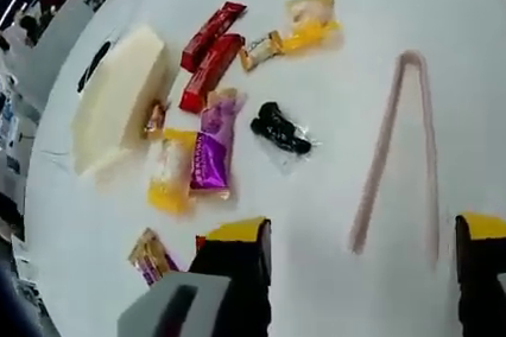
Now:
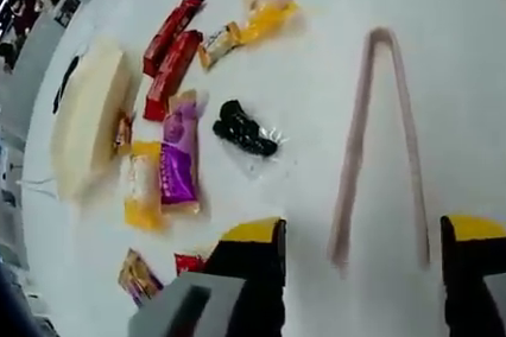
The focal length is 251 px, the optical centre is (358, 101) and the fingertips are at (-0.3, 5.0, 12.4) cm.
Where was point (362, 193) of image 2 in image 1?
[384, 193]
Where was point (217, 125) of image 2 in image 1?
[255, 122]
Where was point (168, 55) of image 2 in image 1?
[209, 53]
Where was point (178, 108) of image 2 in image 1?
[218, 103]
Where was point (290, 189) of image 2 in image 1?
[319, 185]
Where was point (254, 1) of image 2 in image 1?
[299, 15]
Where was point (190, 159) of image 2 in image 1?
[225, 150]
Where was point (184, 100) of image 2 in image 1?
[224, 97]
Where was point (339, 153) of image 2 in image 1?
[367, 157]
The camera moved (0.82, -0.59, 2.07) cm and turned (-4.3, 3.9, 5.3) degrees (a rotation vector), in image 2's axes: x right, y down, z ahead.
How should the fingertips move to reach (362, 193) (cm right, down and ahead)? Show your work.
Match in image 1: (384, 193)
Lens distortion: small
Corrected for the turn = (384, 193) rotated by (4.3, -3.9, -5.3) degrees = (374, 170)
Parallax in y = 170 - 193 = -23 px
Pixels from centre = 170 - 101 = 69 px
Depth = (focal length × move down - pixels from centre × move ahead) / parallax = (251 × (-0.59) - 69 × 2.07) / (-23) = (-148.09 - 142.83) / (-23) = -290.92 / (-23) = 12.6 cm
Right of the camera ≈ 0.2 cm
Down from the camera ≈ 4.9 cm
From the fingertips = (right, down, depth) - fingertips = (0.2, 4.9, 12.6) - (-0.3, 5.0, 12.4) = (0.5, -0.1, 0.2) cm
Between the fingers? yes
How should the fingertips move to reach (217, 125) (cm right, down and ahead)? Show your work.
Match in image 1: (255, 122)
Lens distortion: too large to triangulate
Depth ≈ 14.5 cm
Right of the camera ≈ -9.2 cm
Down from the camera ≈ 1.5 cm
From the fingertips = (right, down, depth) - fingertips = (-9.2, 1.5, 14.5) - (-0.3, 5.0, 12.4) = (-8.9, -3.5, 2.1) cm
Between the fingers? no
